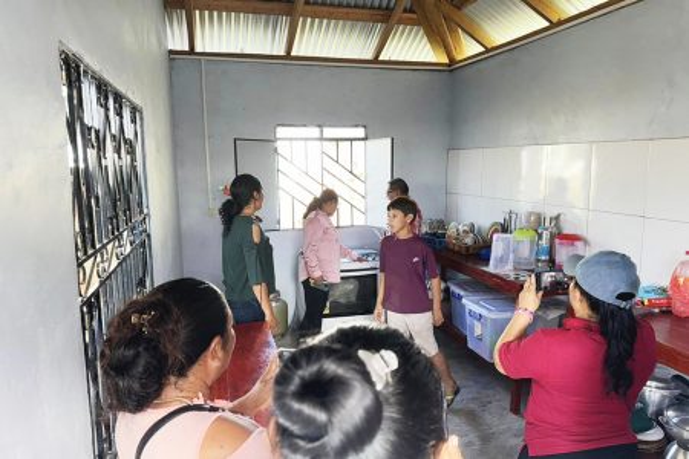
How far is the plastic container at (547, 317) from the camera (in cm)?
312.3
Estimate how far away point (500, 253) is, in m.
3.490
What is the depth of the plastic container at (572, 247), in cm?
316.6
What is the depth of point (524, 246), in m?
3.390
